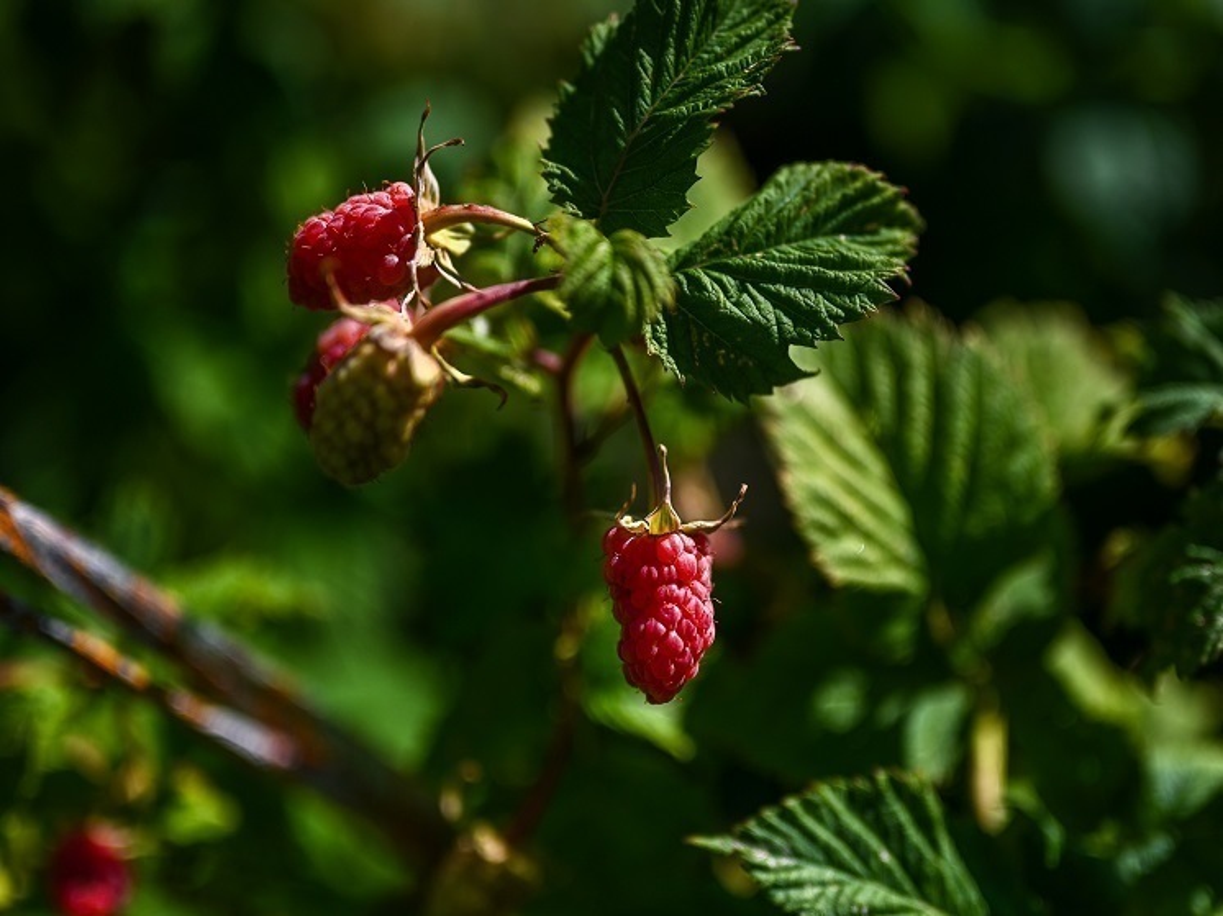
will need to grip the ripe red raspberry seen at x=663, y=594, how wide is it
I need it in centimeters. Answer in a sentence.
I'd say 1.4 centimeters.
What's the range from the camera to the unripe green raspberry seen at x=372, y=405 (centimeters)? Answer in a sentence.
I'd estimate 25.5 centimeters.
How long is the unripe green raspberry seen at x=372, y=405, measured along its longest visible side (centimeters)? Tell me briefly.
2.0 centimeters, roughly.
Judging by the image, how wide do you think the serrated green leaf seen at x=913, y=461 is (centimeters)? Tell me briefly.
The serrated green leaf seen at x=913, y=461: about 4.6 centimeters.
